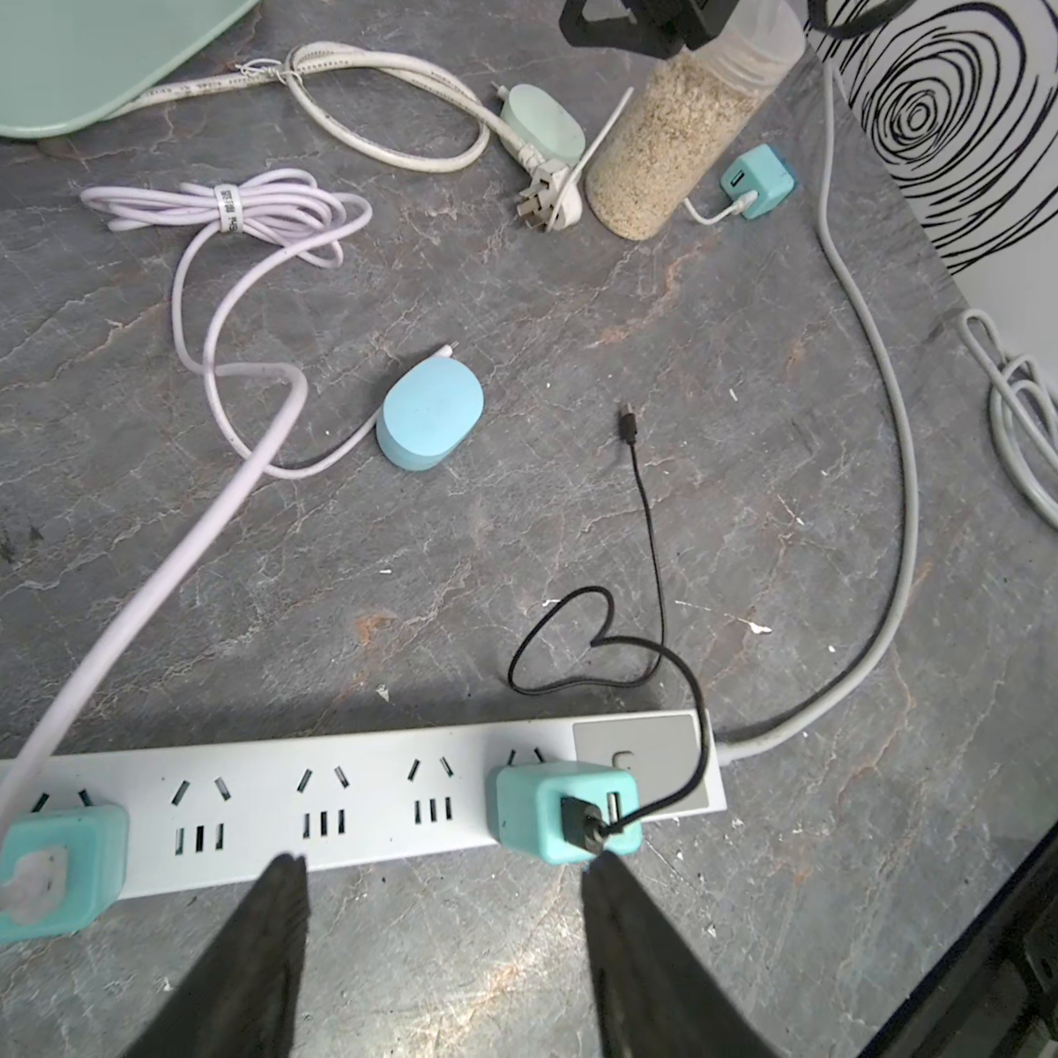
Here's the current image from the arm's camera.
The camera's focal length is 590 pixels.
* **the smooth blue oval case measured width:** 0.042 m
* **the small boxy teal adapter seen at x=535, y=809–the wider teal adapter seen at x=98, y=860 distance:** 0.130 m
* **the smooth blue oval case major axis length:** 0.062 m
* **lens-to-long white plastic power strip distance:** 0.214 m
